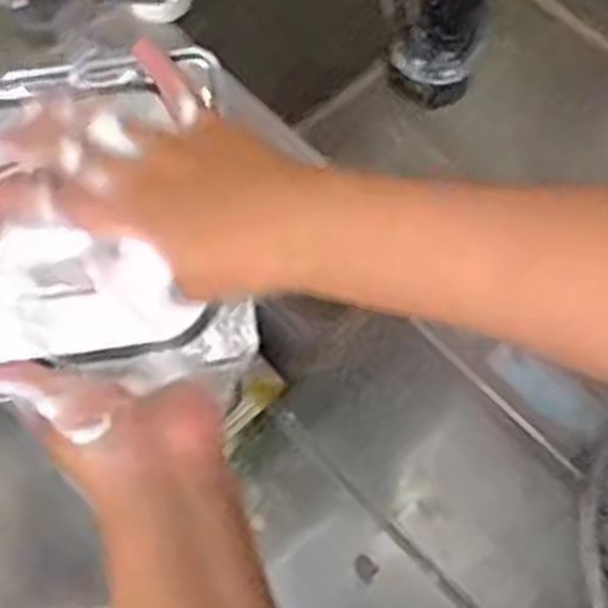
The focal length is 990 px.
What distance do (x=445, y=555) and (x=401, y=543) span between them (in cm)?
3.4

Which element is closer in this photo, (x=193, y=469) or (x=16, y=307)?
(x=193, y=469)

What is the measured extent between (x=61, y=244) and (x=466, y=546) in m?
0.439

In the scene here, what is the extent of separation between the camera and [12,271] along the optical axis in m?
0.476

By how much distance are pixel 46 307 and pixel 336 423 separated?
14.30 inches

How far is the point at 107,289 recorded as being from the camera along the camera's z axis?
1.569 ft

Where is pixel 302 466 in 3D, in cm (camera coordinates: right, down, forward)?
(-0.2, 12.5, 80.1)

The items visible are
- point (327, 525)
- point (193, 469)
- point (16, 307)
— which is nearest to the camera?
point (193, 469)

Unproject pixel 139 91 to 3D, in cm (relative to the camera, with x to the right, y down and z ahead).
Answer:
(-8.2, -10.5, 47.8)

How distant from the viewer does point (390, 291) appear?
1.379ft

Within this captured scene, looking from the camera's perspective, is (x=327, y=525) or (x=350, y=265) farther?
(x=327, y=525)

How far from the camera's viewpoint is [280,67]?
3.570 feet

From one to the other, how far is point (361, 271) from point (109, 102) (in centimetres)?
15.5

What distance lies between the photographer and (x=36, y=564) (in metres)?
0.777

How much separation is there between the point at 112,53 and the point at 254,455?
396 mm

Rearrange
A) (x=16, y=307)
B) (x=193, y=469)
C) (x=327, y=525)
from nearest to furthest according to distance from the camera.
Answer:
(x=193, y=469)
(x=16, y=307)
(x=327, y=525)

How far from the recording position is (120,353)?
1.600ft

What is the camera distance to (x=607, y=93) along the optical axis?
1.045 meters

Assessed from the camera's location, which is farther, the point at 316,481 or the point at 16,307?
the point at 316,481

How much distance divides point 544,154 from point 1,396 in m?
0.787

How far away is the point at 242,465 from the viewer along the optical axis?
2.627 feet

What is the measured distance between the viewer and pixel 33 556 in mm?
777

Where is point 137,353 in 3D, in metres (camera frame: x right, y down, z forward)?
(-0.082, 0.024, 0.488)
